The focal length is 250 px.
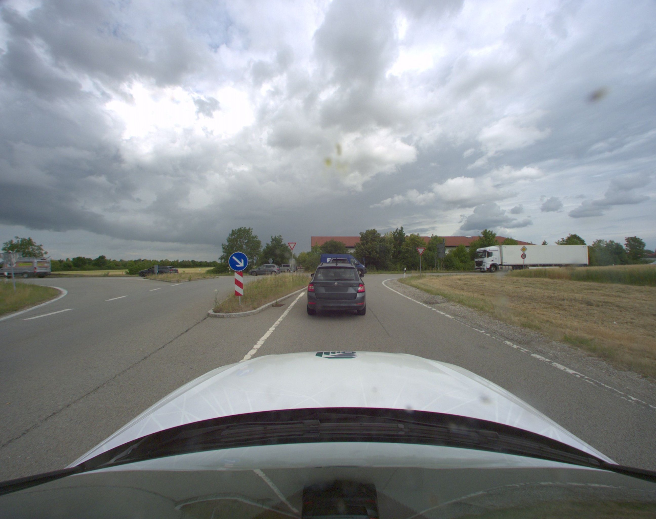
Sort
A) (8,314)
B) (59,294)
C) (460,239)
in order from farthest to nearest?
1. (460,239)
2. (59,294)
3. (8,314)

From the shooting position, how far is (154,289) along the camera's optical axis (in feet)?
48.1

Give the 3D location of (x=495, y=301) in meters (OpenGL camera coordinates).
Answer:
(6.23, -1.64, -9.39)

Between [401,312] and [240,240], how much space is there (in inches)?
1668

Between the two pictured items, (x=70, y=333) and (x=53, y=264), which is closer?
(x=70, y=333)

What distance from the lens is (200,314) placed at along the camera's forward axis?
7178 millimetres

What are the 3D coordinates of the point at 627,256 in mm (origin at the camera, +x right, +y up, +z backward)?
(63785, 392, -53101)

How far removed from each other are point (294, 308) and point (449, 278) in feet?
55.8

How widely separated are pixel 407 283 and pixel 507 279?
9.95 m

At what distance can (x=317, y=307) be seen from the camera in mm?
6286

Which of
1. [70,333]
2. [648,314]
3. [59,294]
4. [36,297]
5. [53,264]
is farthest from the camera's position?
[53,264]

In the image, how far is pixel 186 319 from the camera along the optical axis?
21.4 feet

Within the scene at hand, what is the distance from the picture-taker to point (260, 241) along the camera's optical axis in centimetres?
4719

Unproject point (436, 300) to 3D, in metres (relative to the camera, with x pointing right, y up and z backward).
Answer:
(4.20, -1.71, -9.97)

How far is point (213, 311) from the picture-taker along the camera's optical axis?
698 centimetres

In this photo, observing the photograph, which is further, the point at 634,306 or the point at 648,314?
the point at 634,306

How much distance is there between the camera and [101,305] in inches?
361

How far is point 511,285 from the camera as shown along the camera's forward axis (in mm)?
15481

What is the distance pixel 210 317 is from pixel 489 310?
8.15 meters

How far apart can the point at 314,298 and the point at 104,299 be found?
1046cm

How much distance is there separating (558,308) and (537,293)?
12.3 feet

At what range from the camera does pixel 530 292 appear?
1212 centimetres

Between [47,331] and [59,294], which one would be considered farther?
[59,294]
